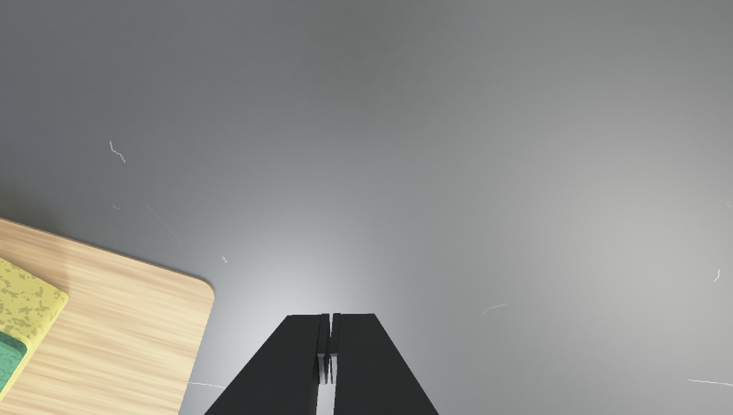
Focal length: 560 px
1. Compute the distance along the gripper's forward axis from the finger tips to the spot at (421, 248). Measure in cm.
Roughly 9.2 centimetres.
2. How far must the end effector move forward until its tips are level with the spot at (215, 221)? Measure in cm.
Roughly 9.2 centimetres.
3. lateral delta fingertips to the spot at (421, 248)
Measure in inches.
1.3 inches right.
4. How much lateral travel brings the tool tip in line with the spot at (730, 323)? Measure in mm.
173 millimetres right.
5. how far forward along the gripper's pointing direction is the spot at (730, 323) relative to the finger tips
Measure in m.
Roughly 0.092 metres.
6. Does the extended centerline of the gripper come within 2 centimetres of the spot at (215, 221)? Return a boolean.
False
